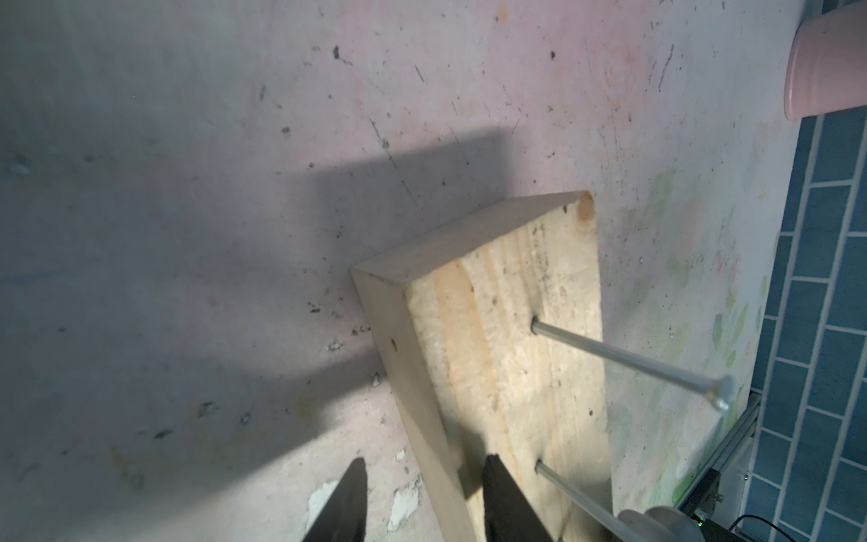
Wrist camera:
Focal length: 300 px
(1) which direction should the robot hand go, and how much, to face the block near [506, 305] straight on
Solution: right by 2 cm; up by 4 cm
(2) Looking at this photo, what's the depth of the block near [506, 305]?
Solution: about 9 cm
